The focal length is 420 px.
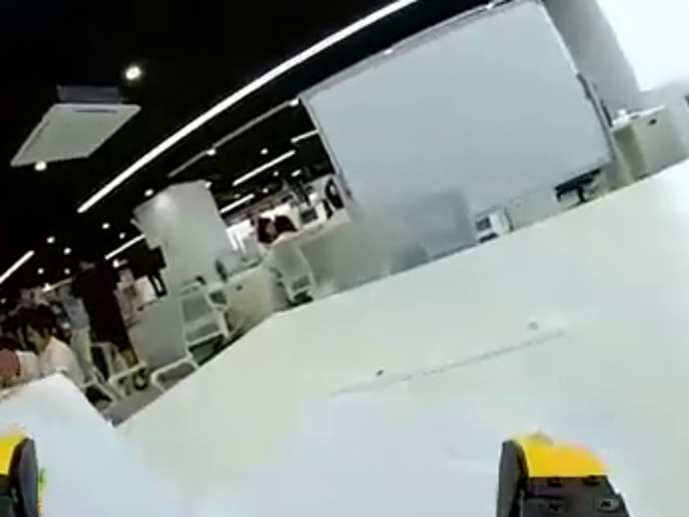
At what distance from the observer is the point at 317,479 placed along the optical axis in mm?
340

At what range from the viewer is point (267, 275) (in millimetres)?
3721

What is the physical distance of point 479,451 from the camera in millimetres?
295

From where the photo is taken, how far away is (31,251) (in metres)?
4.497

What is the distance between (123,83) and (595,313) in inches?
155.40

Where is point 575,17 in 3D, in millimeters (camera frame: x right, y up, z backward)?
(2915, 2793, -3862)

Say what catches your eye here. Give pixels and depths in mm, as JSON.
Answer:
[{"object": "white tabletop", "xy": [587, 331], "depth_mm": 389}]

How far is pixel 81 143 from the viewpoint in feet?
10.296

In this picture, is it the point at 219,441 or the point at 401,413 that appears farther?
the point at 219,441

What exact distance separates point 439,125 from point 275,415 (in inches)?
42.25

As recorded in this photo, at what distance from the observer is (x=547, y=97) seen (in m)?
1.210

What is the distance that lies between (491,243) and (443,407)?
0.686 meters

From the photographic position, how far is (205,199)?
499.9 cm

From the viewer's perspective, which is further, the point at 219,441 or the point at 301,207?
the point at 301,207

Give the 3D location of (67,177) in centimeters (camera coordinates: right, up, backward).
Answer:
(-325.5, 98.8, -414.1)

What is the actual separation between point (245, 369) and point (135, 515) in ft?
1.455

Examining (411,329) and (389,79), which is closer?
(411,329)

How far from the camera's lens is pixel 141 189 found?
497.8cm
